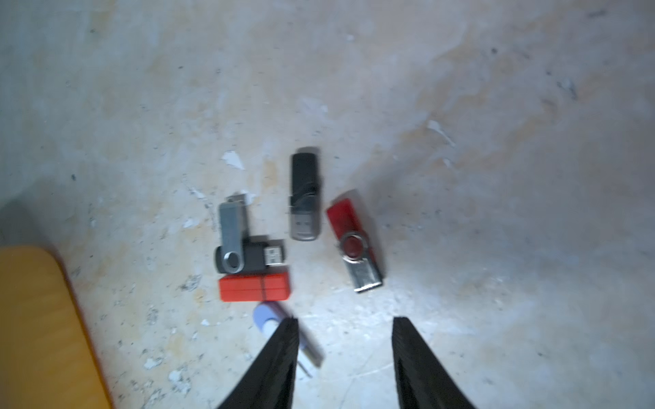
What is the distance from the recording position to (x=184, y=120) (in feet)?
0.601

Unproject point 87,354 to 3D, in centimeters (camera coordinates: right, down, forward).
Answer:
(-22.4, 13.1, 20.9)

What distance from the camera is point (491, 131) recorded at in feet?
0.426

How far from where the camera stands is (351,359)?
0.513ft

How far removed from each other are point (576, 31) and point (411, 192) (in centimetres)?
11.2

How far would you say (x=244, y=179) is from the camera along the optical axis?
17.2cm

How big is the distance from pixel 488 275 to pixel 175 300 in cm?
23.4

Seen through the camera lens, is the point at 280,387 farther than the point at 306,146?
No

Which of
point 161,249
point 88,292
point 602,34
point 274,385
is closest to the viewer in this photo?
point 274,385

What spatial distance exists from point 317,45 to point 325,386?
0.220m

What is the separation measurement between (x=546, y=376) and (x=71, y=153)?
0.402 meters

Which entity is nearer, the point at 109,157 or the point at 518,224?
the point at 518,224

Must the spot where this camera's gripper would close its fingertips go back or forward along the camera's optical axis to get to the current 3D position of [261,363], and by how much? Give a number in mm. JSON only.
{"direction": "back", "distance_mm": 27}

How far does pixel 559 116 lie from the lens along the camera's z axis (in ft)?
0.399

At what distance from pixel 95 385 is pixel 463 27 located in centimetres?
39.1

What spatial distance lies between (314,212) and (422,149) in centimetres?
7.6

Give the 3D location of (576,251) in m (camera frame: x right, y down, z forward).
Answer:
(0.129, 0.025, 0.122)

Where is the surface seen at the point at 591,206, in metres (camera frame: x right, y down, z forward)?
(0.135, 0.003, 0.120)

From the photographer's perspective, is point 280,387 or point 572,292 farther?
point 572,292

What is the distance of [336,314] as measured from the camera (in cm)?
15.8

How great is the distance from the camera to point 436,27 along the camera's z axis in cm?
13.5

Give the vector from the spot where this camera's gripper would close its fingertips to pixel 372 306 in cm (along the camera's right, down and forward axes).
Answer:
(2.1, 1.4, 5.7)

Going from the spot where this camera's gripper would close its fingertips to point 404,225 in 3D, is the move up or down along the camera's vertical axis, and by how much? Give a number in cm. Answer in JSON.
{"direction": "up", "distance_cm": 3.7}

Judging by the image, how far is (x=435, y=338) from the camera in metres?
0.142

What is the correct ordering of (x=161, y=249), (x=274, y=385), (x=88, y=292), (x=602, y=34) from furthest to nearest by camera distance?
(x=88, y=292), (x=161, y=249), (x=602, y=34), (x=274, y=385)

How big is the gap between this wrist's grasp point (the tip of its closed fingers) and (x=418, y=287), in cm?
6.8

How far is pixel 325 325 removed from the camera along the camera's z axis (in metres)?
0.160
